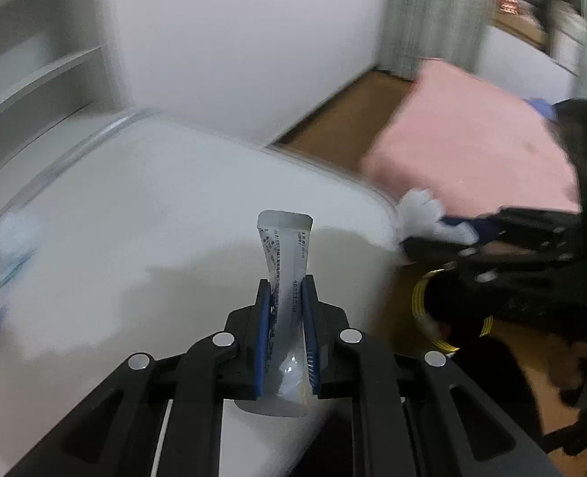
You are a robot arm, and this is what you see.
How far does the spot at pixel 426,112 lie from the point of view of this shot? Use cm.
around 94.9 cm
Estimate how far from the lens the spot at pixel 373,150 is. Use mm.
around 730 mm
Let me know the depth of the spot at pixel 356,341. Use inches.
around 3.1 in
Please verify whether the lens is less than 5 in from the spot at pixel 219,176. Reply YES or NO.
NO
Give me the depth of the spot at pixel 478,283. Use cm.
around 10.6 cm
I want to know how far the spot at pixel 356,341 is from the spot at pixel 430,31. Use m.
around 3.013 m
